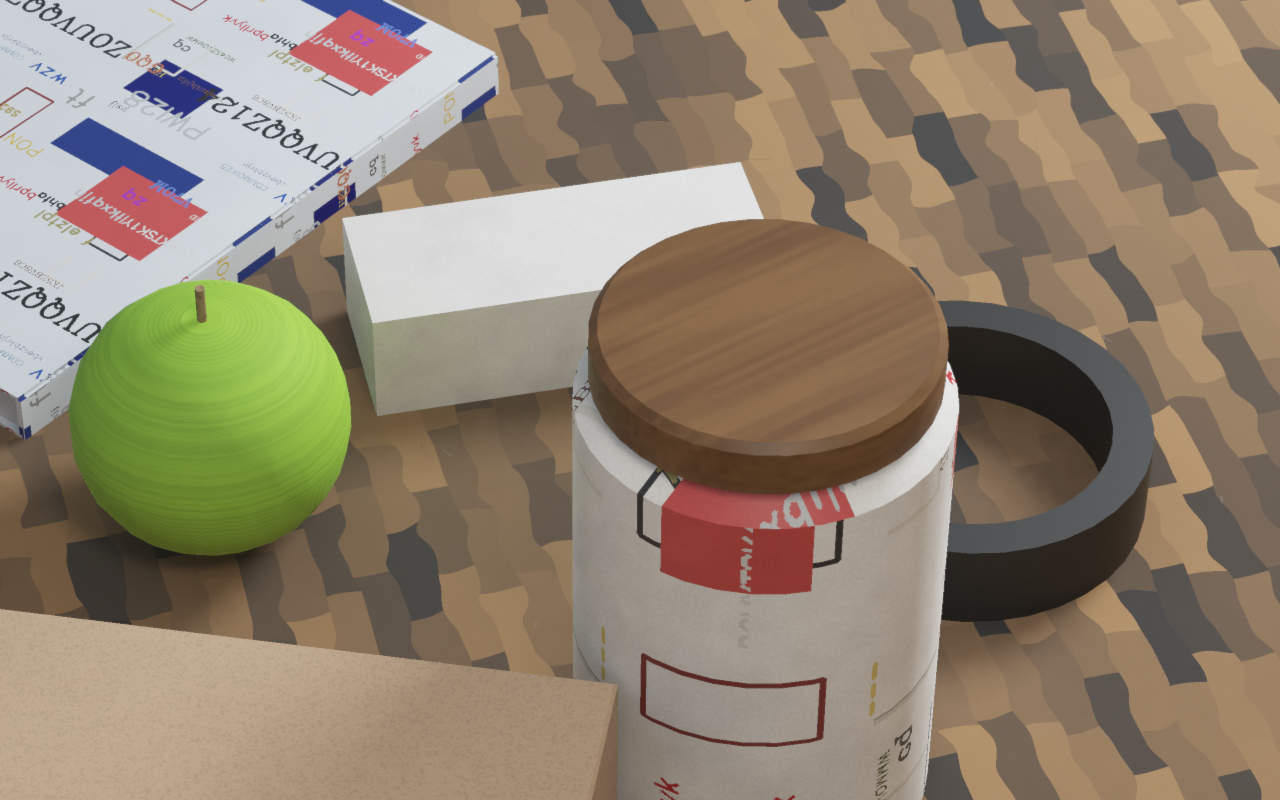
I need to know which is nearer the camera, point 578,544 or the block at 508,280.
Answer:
Between point 578,544 and the block at 508,280, the one that comes first in depth is point 578,544.
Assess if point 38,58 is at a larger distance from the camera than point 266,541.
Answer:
Yep.
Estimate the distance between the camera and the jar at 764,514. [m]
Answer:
The scene depth at the jar at 764,514 is 0.84 meters.
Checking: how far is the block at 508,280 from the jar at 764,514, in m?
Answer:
The distance of the block at 508,280 from the jar at 764,514 is about 0.22 meters.
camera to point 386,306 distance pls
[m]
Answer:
Point 386,306 sits 1.03 meters from the camera.
